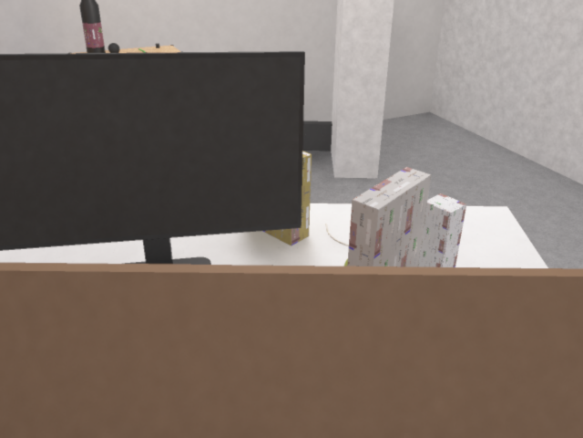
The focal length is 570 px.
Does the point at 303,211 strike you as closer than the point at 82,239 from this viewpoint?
No

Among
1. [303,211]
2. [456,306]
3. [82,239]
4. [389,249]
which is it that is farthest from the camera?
[303,211]

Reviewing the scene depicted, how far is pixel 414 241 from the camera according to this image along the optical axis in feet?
3.818

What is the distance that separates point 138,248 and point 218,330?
0.615m

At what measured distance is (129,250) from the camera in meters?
1.396

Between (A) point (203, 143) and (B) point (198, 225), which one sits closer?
(A) point (203, 143)

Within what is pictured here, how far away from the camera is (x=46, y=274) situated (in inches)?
31.74

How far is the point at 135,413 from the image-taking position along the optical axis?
3.078 ft

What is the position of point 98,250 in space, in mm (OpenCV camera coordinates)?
(-457, 75, 1395)

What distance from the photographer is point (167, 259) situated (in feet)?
4.119

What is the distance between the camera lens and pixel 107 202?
1.157 metres

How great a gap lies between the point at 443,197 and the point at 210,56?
1.921 ft

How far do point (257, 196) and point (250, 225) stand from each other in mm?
71

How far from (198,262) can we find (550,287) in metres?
0.791

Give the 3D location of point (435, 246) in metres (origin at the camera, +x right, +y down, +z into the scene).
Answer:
(0.323, 0.062, 1.264)

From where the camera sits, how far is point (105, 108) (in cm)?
106.7

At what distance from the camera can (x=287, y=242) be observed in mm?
1423
